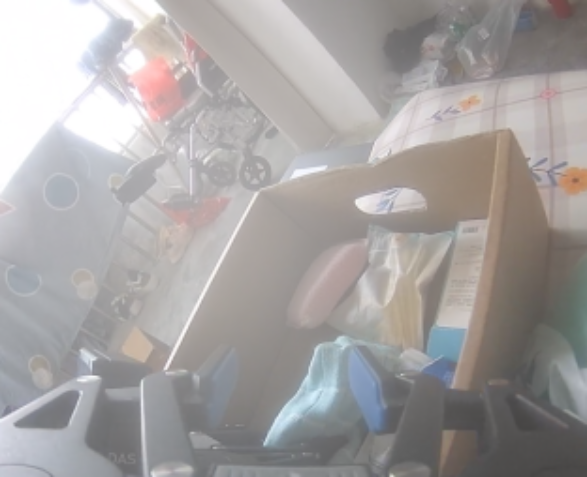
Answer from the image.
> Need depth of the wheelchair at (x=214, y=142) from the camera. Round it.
1.8 m
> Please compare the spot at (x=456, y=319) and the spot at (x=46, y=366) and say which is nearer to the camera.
the spot at (x=456, y=319)
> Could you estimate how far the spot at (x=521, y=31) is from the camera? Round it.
1.3 m
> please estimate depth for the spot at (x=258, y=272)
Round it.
0.4 m
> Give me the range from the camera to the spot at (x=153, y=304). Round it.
2.1 m
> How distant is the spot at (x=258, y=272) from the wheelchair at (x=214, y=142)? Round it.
1.5 m
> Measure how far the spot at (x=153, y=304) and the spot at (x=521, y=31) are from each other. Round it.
2.2 m
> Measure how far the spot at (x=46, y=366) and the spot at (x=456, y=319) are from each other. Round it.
2.3 m
